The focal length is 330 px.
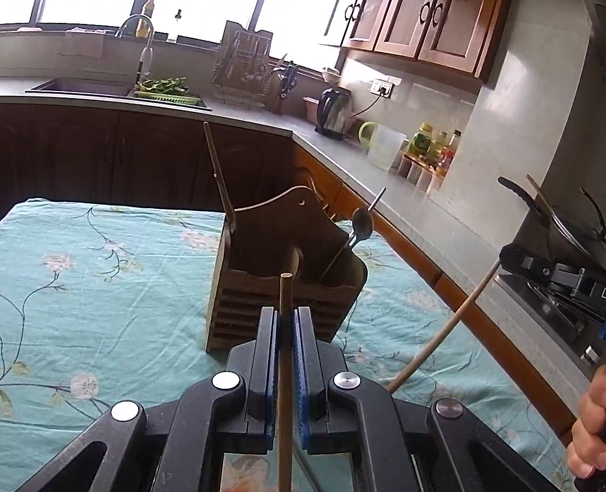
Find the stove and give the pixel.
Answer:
[544, 300]

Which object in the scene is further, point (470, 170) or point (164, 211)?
point (470, 170)

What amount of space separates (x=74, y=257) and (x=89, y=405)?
23.8 centimetres

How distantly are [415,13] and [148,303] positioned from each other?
1643 millimetres

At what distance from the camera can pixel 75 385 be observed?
26.7 cm

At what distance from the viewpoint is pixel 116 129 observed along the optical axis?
3.550ft

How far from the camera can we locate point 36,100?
89.4 cm

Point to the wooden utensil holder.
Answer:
[271, 293]

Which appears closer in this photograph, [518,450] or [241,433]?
[241,433]

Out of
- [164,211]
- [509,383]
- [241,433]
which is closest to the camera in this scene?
[241,433]

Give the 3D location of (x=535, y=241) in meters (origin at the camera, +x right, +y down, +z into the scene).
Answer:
(0.769, -0.008, 0.934)

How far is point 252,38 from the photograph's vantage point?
1575mm

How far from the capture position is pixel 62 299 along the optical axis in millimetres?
342

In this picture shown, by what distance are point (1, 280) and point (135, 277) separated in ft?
0.66

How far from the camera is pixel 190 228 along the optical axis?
58.2cm

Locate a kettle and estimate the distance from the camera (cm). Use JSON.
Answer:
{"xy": [333, 115], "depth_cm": 167.1}

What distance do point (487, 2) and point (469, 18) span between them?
0.12 meters

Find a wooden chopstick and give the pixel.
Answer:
(284, 428)

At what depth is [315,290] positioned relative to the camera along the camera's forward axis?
1.089ft

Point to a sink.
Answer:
[84,86]

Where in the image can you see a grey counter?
[228,109]

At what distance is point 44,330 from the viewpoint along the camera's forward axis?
295 millimetres

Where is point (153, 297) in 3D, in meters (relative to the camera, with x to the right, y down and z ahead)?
(-0.197, 0.069, 0.418)
